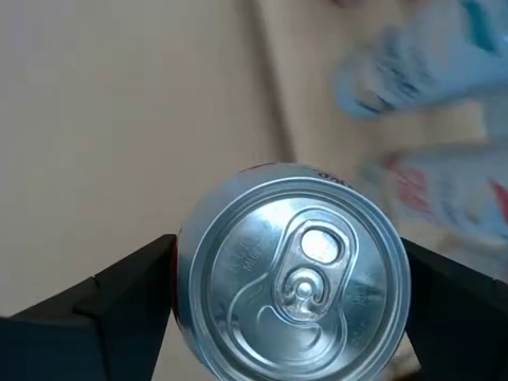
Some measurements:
Query: Is the canned beverage located at <291, 277> less than 40 mm from where the fingers end?
Result: Yes
